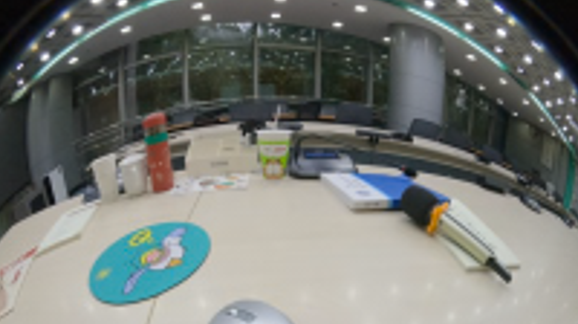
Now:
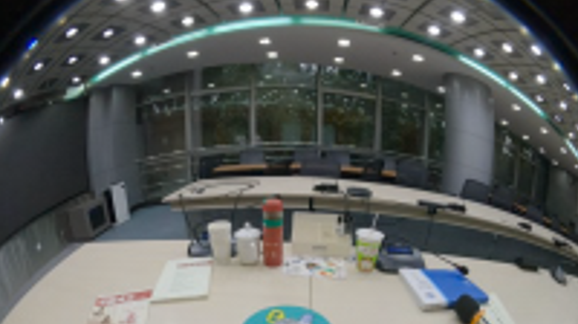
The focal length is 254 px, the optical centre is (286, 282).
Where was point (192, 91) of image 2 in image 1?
[126, 65]
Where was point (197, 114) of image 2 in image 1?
[133, 86]
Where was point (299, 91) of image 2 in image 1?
[236, 52]
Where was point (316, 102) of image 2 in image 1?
[252, 58]
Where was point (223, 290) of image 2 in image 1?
[99, 225]
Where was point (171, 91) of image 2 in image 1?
[106, 69]
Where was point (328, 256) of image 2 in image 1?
[230, 171]
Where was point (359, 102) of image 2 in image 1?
[300, 58]
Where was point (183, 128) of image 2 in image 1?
[117, 102]
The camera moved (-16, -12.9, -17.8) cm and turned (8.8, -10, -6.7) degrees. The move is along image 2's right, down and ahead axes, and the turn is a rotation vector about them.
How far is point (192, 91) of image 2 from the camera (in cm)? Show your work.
Match in image 1: (126, 65)
Lens distortion: too large to triangulate
Estimated depth ≈ 386.7 cm
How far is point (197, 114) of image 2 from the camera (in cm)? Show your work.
Match in image 1: (133, 86)
Lens distortion: too large to triangulate
Estimated depth ≈ 428.0 cm
